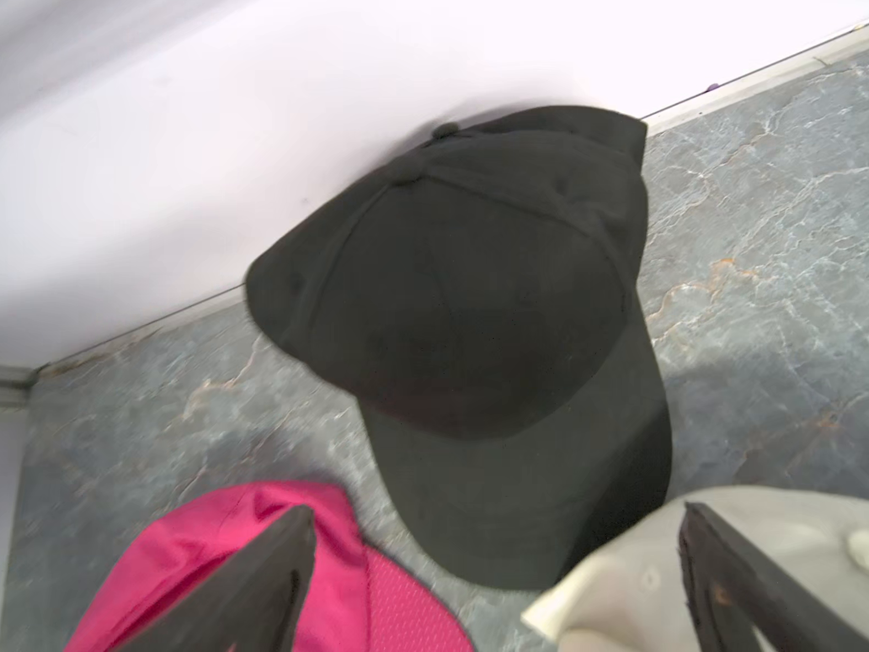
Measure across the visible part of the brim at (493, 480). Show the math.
Real size ≈ 16.9 cm
Edge pixels: (398, 512), (669, 423)
Apparent size = √((669 − 398)² + (512 − 423)²) = 285 px
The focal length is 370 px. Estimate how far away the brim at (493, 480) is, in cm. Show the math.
Distance = focal length × real size / apparent size = 370 × 16.9 / 285 = 21.9 cm
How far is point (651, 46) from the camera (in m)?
0.249
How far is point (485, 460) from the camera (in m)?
0.215
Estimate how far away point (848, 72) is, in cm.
25.4
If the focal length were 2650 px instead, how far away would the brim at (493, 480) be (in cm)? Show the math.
Distance = focal length × real size / apparent size = 2650 × 16.9 / 285 = 157.1 cm
